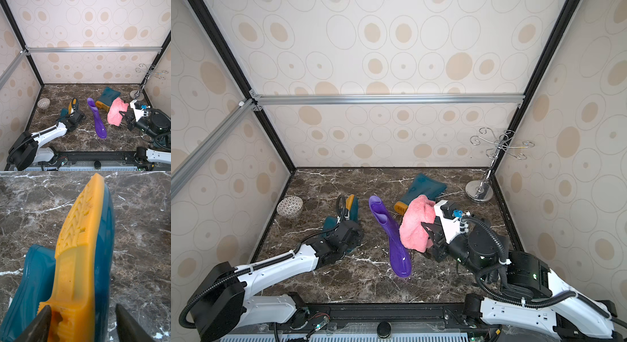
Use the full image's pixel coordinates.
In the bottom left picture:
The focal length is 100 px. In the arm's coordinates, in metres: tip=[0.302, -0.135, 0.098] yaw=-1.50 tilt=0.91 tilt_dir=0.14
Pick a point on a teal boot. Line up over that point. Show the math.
Teal boot: pixel (76, 259)
Going straight down, the gripper lands at: (82, 310)
Offset right in the picture ≈ -0.002 m
Offset up in the picture ≈ 0.039 m
Picture right, in the arm's axes = (cos(yaw), sin(yaw)) = (cos(-1.50), sin(-1.50)) = (0.071, -0.997)
Picture up, in the arm's axes = (-sin(yaw), cos(yaw)) = (0.997, 0.071)
Move = offset right * picture right + offset up * picture up = -0.002 * (0.071, -0.997) + 0.039 * (0.997, 0.071) = (0.039, 0.005) m
New position = tip + move = (0.302, -0.135) + (0.039, 0.005) = (0.341, -0.130) m
Distance to move = sqrt(0.039^2 + 0.005^2) = 0.039 m
Already lined up (within 0.02 m)? 0.039 >= 0.02, so no
